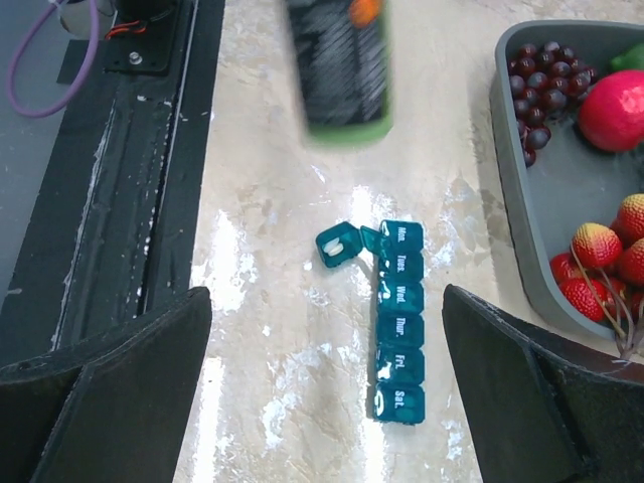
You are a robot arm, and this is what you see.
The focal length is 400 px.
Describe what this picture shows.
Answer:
A teal weekly pill organizer with one compartment open lies on a pale marbled surface between two dark gripper fingers, with a grey tray of fruit to the right and a blurry dark object above.
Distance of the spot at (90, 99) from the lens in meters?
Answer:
0.42
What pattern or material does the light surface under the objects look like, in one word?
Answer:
Marble
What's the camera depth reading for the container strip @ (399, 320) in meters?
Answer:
0.33
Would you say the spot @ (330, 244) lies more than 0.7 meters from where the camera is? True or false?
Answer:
False.
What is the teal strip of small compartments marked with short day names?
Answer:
It is a weekly pill organizer.
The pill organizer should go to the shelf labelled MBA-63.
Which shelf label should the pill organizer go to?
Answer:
It should go to the shelf labelled MBA-63.
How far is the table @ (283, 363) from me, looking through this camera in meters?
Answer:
0.33
